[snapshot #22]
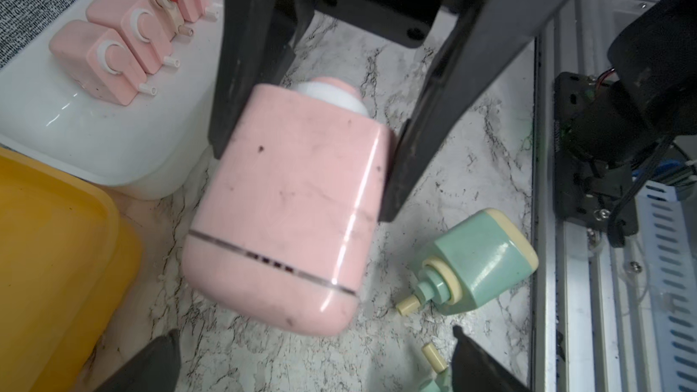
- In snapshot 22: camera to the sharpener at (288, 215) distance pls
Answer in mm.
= 81
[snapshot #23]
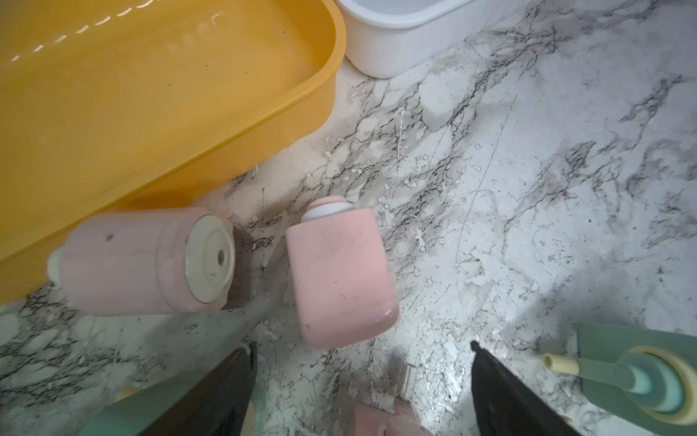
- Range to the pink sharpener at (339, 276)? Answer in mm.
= 122
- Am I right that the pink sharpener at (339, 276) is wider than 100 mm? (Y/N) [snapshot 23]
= N
